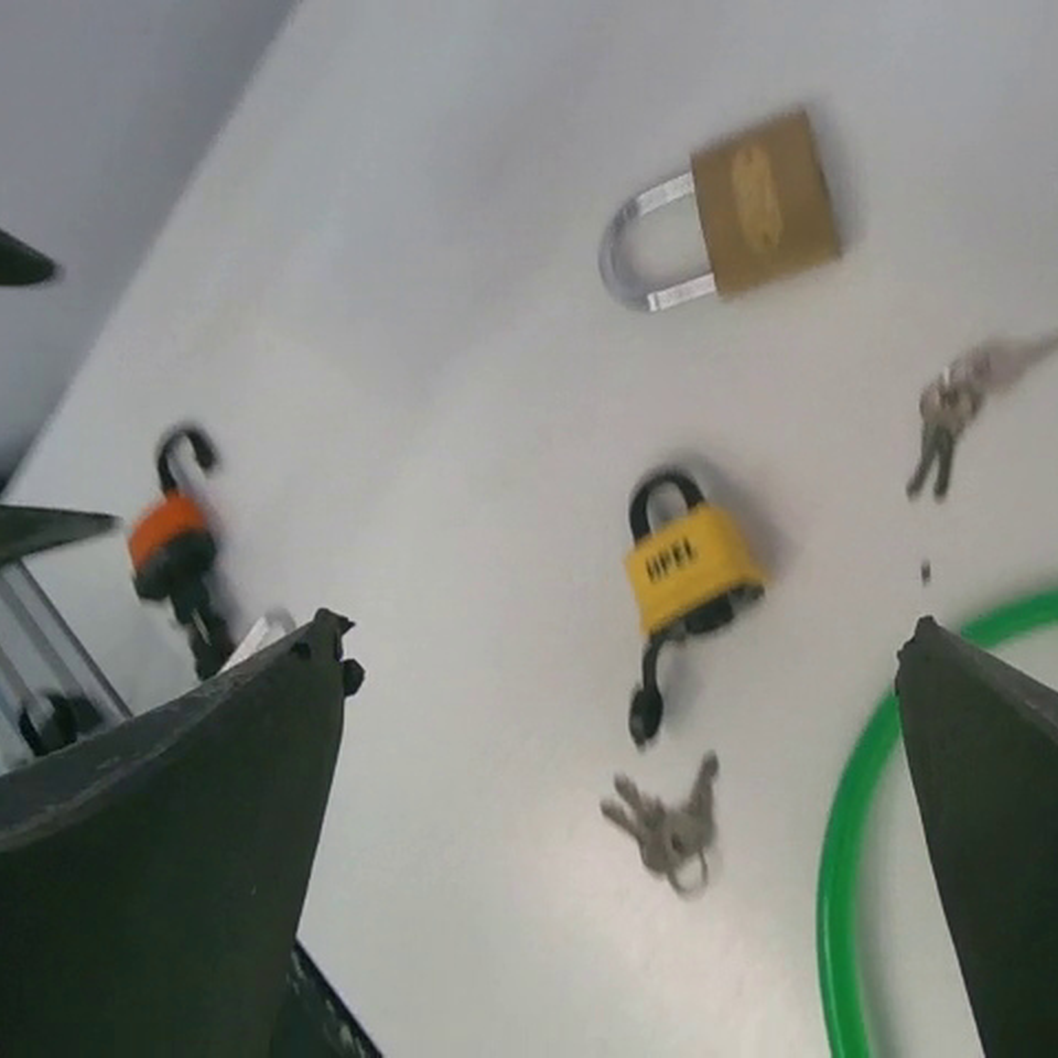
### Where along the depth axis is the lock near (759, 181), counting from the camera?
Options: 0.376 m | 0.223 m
0.376 m

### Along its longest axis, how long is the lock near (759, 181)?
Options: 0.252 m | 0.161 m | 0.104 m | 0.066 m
0.104 m

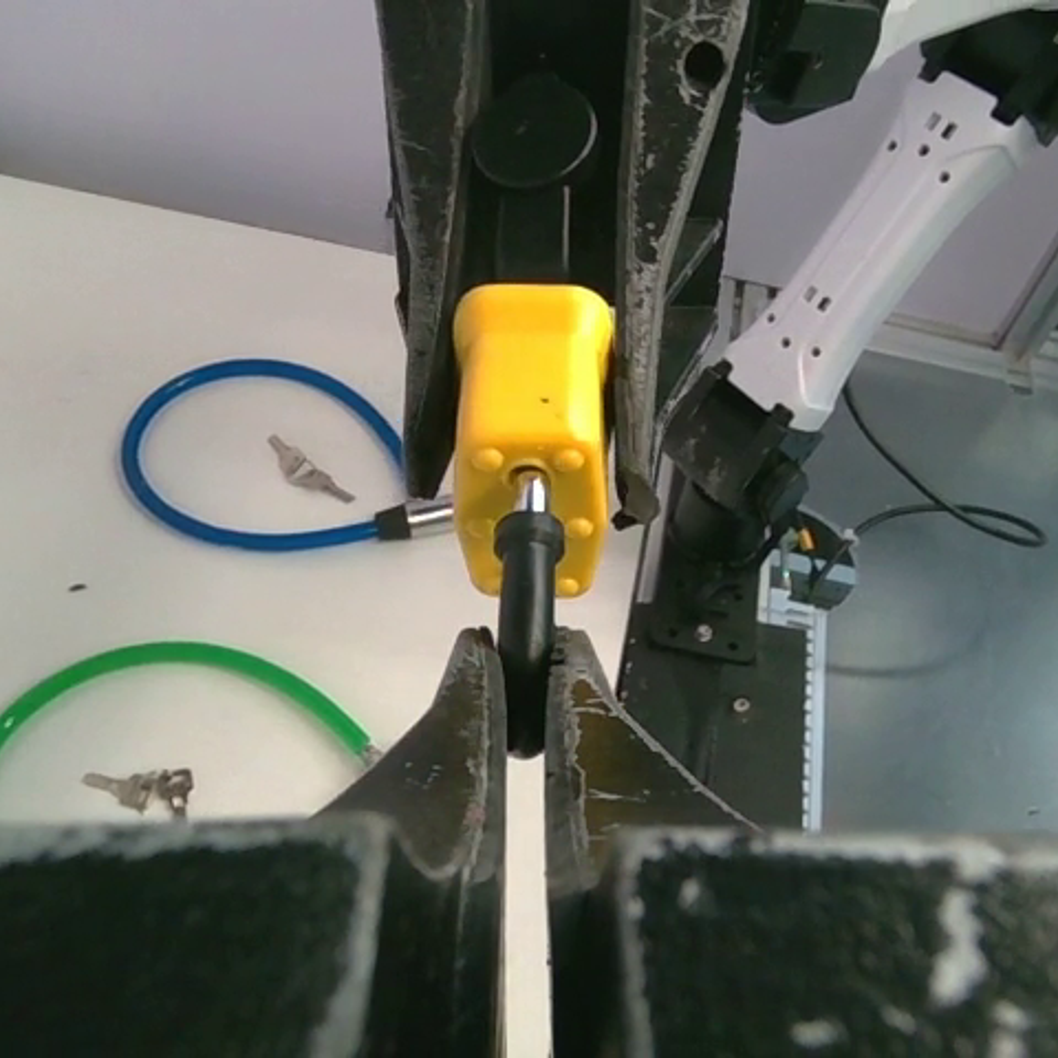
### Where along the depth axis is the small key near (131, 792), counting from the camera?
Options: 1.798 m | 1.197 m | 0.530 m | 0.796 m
0.530 m

